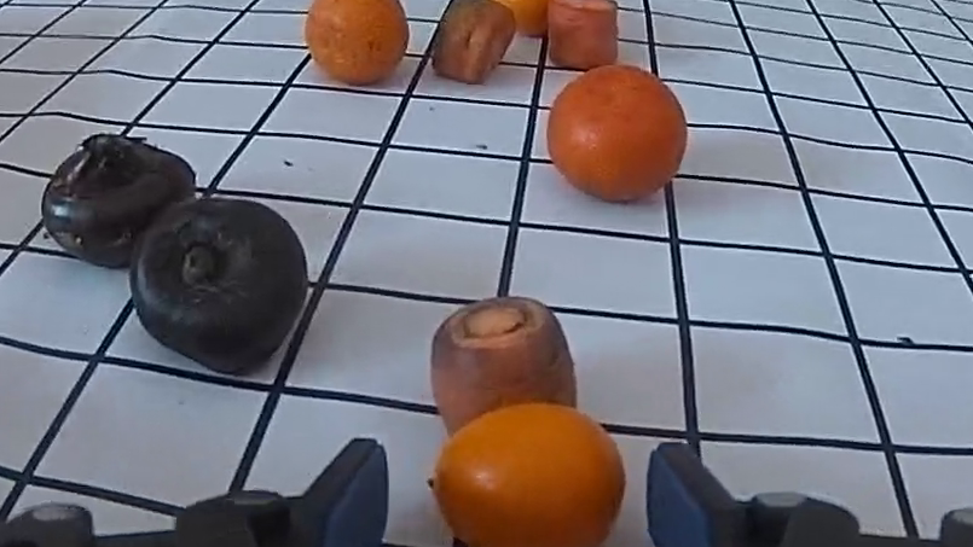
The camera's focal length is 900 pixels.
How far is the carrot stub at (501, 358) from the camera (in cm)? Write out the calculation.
True size ≈ 2.9 cm
Endpoints: (430, 376), (567, 343)
Size in the image = sqrt((567 - 430)^2 + (376 - 343)^2) = 141 px
Distance = focal length * true size / size in the image = 900 * 2.9 / 141 = 18.5 cm
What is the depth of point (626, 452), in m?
0.195
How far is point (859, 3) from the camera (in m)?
0.498
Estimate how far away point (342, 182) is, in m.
0.283
